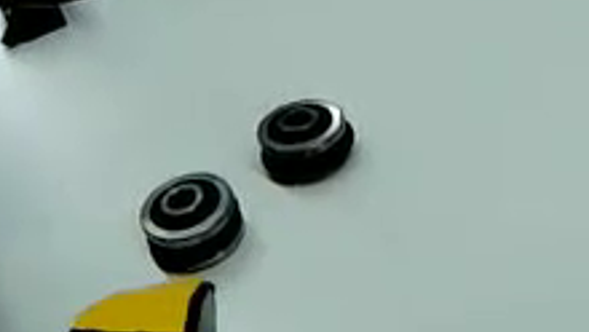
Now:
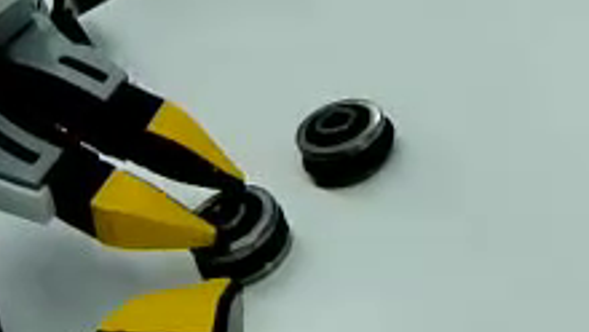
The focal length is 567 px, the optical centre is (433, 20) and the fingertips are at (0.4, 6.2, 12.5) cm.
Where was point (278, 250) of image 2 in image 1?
[231, 240]
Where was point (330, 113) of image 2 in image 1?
[292, 112]
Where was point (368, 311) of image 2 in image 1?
[319, 310]
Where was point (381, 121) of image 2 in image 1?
[342, 125]
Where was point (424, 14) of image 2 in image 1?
[393, 22]
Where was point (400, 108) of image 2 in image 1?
[361, 112]
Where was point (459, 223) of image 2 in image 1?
[412, 232]
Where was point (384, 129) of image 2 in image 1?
[344, 133]
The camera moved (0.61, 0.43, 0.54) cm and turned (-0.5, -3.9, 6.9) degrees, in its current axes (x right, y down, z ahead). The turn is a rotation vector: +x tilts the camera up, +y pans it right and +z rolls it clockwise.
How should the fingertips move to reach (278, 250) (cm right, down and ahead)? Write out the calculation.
Same point in image 1: (231, 240)
Lens distortion: too large to triangulate
Depth ≈ 20.0 cm
Right of the camera ≈ -6.0 cm
Down from the camera ≈ 8.9 cm
Offset = (right, down, depth) − fingertips = (-6.0, 8.9, 20.0) − (0.4, 6.2, 12.5) = (-6.4, 2.7, 7.5) cm
Is that point where the fingertips would close? no
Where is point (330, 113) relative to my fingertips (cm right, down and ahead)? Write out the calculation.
Same point in image 1: (292, 112)
Lens distortion: too large to triangulate
Depth ≈ 25.6 cm
Right of the camera ≈ -4.8 cm
Down from the camera ≈ 4.3 cm
Offset = (right, down, depth) − fingertips = (-4.8, 4.3, 25.6) − (0.4, 6.2, 12.5) = (-5.2, -1.9, 13.1) cm
Is that point where the fingertips would close? no
